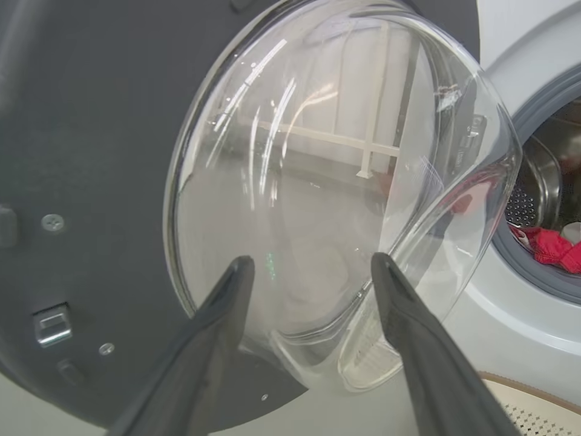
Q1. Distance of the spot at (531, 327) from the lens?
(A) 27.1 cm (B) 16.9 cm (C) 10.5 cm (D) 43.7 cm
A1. D

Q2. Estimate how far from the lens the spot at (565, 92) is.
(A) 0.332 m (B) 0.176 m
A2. A

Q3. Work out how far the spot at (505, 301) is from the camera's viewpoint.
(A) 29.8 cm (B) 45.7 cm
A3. B

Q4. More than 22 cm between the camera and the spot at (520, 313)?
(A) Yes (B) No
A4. A

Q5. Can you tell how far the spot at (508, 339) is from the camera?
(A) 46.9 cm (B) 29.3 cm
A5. A

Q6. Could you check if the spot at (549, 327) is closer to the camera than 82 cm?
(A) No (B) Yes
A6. B

